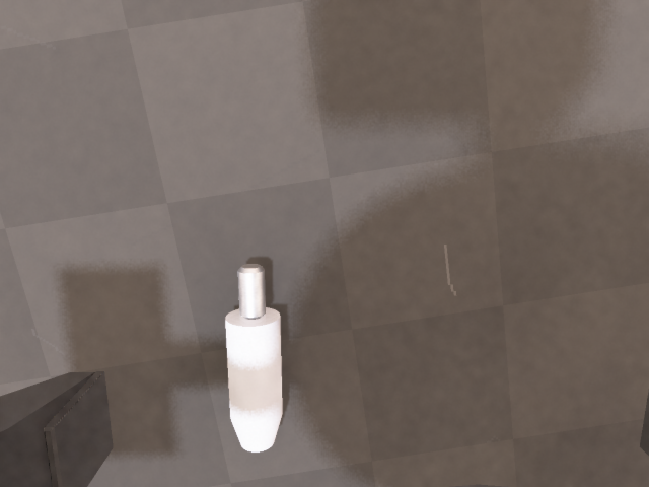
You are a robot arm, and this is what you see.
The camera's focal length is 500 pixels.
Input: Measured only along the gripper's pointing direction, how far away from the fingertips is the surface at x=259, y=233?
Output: Around 1.5 cm forward.
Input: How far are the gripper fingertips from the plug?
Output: Around 2.6 cm to the plug.
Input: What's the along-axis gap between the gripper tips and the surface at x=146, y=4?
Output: Something like 1.5 cm.
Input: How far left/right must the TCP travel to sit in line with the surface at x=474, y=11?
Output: I'd say 1.9 cm to the right.
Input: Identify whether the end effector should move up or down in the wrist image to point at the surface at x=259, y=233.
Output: In the picture, up.
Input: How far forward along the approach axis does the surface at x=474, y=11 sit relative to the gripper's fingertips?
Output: 1.7 cm.
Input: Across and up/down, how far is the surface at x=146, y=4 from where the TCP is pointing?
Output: Just 4.5 cm to the left and 7.8 cm up.
